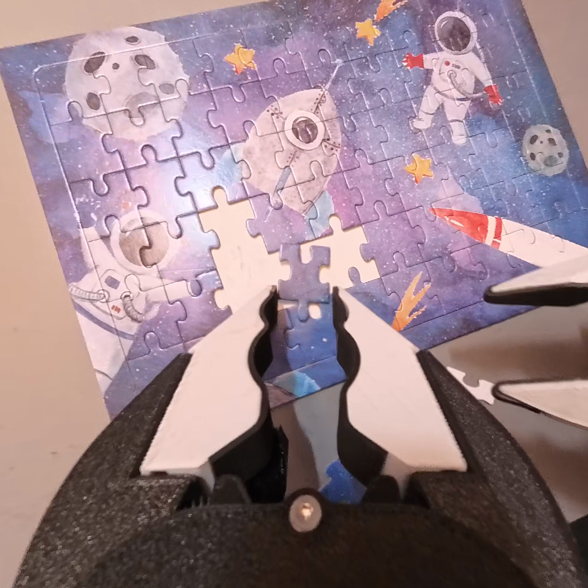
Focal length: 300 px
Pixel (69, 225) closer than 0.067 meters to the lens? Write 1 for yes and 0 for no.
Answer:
0
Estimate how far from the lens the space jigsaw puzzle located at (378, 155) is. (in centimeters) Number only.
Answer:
17.6
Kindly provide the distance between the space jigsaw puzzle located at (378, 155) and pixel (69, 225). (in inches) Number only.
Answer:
6.5
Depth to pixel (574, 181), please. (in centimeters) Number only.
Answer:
18.1
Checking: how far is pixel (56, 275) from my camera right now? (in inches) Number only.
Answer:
6.1
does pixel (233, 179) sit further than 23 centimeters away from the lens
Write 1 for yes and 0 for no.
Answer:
0
